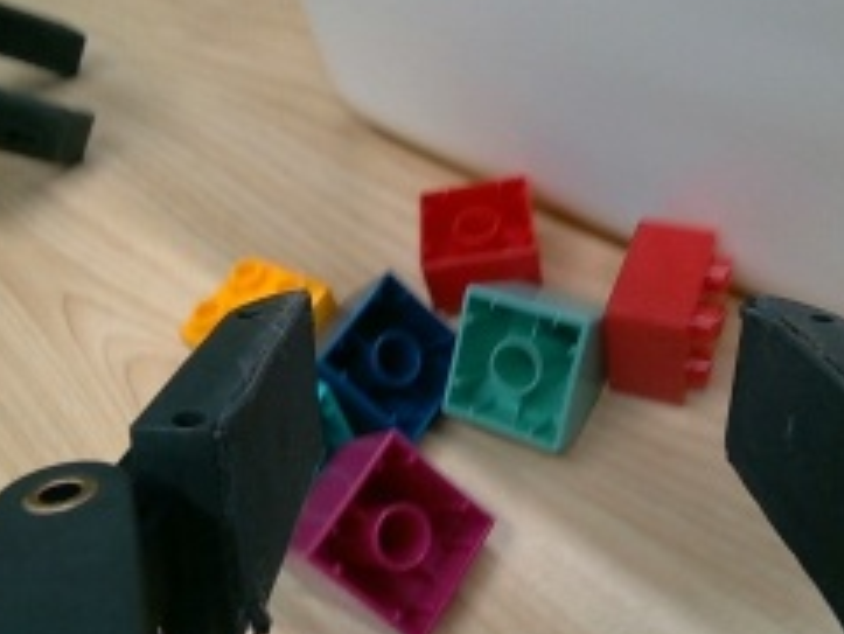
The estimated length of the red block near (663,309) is 4.2 centimetres.
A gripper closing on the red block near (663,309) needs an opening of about 2.4 centimetres.
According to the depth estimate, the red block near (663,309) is 16.7 centimetres from the camera.
